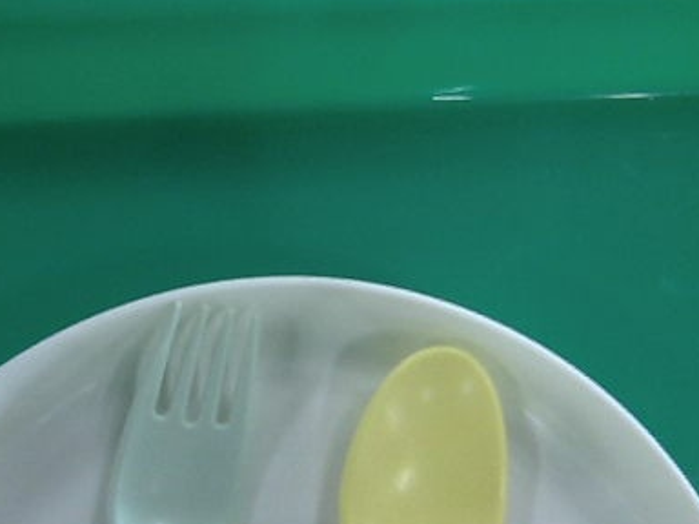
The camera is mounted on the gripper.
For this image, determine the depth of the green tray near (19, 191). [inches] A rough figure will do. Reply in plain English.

The green tray near (19, 191) has a depth from the camera of 7 in.

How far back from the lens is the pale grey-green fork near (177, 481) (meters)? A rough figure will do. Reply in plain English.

From where the picture was taken, the pale grey-green fork near (177, 481) is about 0.17 m away.

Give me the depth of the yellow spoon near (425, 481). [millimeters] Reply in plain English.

The range from the camera to the yellow spoon near (425, 481) is 168 mm.

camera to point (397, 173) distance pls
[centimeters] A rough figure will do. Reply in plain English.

The range from the camera to point (397, 173) is 19 cm.

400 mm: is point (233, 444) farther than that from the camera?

no

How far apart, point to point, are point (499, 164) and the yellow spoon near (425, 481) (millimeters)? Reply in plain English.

The actual distance between point (499, 164) and the yellow spoon near (425, 481) is close to 72 mm.

